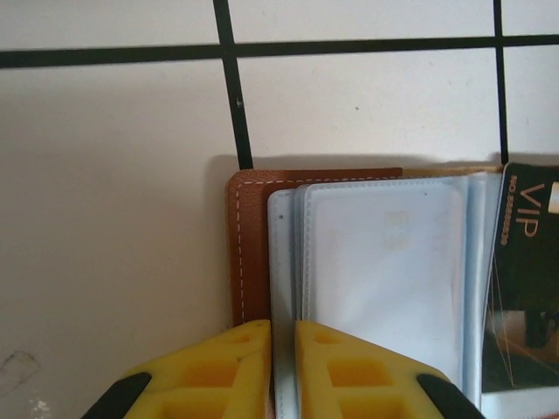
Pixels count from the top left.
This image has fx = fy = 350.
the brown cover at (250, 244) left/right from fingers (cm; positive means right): -1
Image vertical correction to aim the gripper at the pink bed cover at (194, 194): not in view
